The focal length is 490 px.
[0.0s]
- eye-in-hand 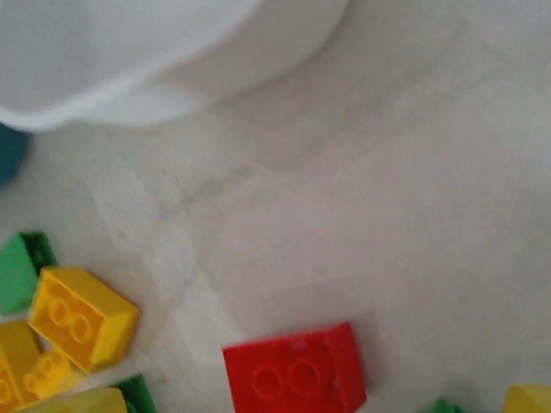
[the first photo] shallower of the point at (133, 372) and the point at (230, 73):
the point at (230, 73)
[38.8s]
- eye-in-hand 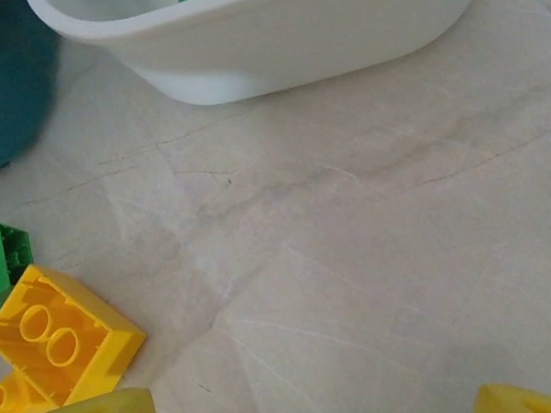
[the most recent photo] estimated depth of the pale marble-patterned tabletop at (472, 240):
6 inches
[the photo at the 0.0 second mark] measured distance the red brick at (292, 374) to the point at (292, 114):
4 inches
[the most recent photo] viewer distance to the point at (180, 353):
7 inches
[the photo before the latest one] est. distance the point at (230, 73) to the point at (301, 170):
2 inches
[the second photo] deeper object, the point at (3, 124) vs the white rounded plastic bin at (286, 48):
the point at (3, 124)
